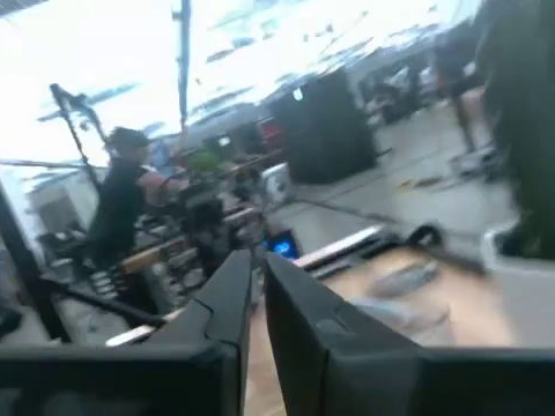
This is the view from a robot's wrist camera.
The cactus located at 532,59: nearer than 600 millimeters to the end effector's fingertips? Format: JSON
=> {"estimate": true}
